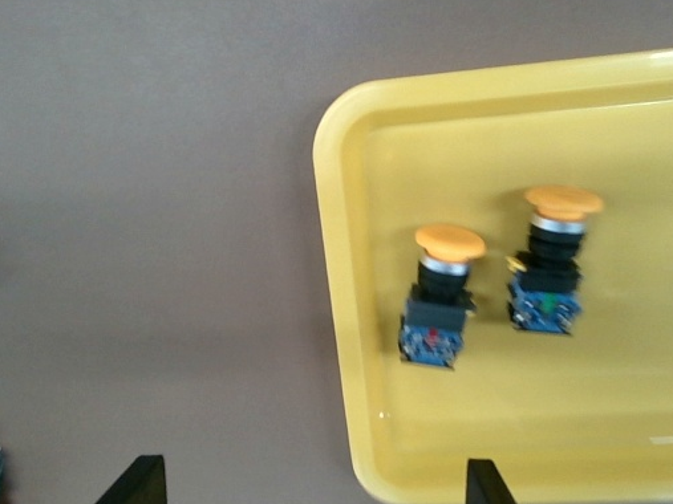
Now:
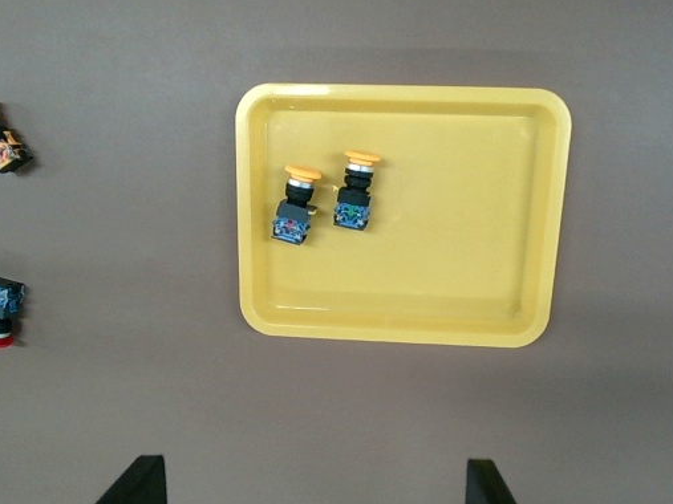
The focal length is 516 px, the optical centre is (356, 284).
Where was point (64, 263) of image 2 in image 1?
[53, 412]
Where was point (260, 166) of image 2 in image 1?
[363, 232]
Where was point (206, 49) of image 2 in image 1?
[234, 25]
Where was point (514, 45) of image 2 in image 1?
out of view
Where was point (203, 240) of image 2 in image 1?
[273, 360]
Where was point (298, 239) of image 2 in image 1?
[449, 359]
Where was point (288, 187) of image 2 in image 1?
[423, 272]
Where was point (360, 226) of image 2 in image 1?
[567, 328]
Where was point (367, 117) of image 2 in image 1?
[558, 118]
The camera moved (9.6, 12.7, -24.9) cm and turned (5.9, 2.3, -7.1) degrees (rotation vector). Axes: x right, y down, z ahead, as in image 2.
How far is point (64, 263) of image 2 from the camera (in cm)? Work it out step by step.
Same point in image 1: (53, 412)
Lens distortion: small
Corrected for the turn = (53, 412) rotated by (-5.9, -2.3, 7.1) degrees = (-2, 432)
Parallax in y = 432 - 263 = 169 px
Pixels from centre = 432 - 284 = 148 px
Depth = (focal length · move down - pixels from centre · move ahead) / parallax = (516 · 12.7 - 148 · (-24.9)) / 169 = (6553.2 - (-3685.2)) / 169 = 10238.4 / 169 = 60.6 cm
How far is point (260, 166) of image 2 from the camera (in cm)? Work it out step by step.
Same point in image 1: (363, 232)
Lens distortion: small
Corrected for the turn = (363, 232) rotated by (-5.9, -2.3, 7.1) degrees = (345, 285)
Parallax in y = 285 - 166 = 119 px
Pixels from centre = 285 - 284 = 1 px
Depth = (focal length · move down - pixels from centre · move ahead) / parallax = (516 · 12.7 - 1 · (-24.9)) / 119 = (6553.2 - (-24.9)) / 119 = 6578.1 / 119 = 55.3 cm
